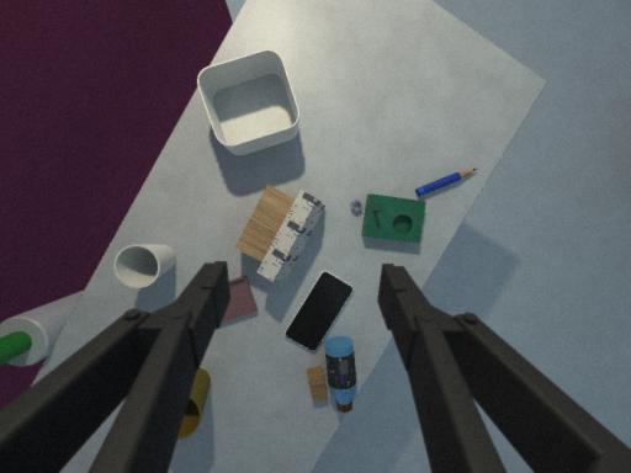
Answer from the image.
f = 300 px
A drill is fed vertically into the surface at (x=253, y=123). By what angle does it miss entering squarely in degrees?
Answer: Roughly 0°
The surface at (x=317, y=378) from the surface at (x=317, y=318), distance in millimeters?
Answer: Roughly 112 millimeters
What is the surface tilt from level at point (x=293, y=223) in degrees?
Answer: Roughly 17°
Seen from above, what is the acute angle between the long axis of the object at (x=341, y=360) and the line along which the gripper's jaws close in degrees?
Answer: Roughly 83°
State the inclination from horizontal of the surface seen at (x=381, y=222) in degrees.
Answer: Roughly 0°
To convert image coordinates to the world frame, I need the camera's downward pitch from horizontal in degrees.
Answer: Roughly 84°
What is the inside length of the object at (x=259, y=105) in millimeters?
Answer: Roughly 129 millimeters
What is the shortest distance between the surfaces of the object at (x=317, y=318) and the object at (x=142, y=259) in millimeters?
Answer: Roughly 234 millimeters
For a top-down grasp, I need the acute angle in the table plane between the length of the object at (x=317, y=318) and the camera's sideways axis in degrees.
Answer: Roughly 58°
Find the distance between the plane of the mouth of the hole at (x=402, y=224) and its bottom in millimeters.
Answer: Roughly 15 millimeters
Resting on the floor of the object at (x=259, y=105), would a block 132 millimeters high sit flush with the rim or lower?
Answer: No
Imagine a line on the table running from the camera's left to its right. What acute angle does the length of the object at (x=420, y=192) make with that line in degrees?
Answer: Roughly 22°
